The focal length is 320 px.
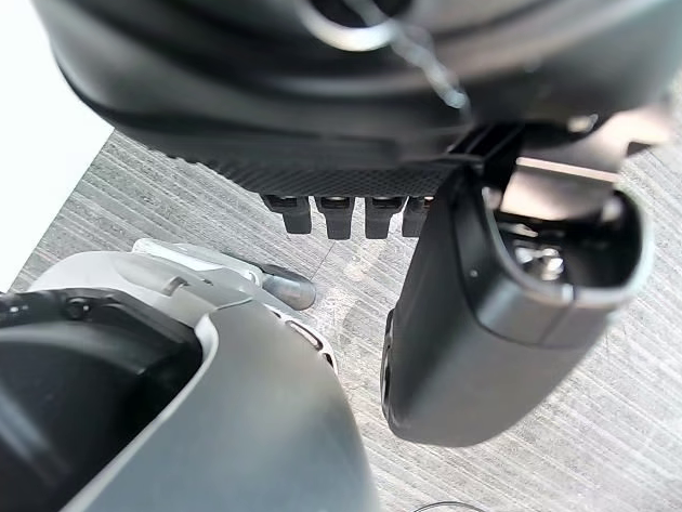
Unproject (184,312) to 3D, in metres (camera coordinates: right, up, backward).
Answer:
(-0.052, -0.019, -0.111)

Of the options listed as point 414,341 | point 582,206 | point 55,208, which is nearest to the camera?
point 582,206

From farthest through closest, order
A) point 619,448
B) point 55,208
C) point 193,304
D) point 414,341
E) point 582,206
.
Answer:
point 619,448
point 55,208
point 193,304
point 414,341
point 582,206

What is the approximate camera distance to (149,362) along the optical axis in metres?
0.074

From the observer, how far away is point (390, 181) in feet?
0.243

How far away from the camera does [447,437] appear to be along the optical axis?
7.9 centimetres

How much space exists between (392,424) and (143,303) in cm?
7.6

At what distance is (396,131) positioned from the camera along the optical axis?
0.047 m

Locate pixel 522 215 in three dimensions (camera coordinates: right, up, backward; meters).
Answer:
(0.027, 0.006, -0.048)

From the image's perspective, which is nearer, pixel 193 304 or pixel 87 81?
pixel 87 81

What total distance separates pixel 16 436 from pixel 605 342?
0.940 metres

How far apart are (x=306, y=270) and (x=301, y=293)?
0.051 meters

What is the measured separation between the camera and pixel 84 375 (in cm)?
6.5

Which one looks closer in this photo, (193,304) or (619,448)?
(193,304)

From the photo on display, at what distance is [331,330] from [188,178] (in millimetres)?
391

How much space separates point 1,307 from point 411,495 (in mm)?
803

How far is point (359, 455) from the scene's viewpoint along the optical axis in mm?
87

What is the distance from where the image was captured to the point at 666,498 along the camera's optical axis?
738 millimetres

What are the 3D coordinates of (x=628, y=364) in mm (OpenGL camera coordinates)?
(675, -254, -708)

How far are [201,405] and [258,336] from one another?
0.038 meters

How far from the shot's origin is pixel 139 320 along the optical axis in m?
0.080

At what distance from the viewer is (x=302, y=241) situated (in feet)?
2.078

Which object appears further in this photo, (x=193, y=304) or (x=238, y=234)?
(x=238, y=234)
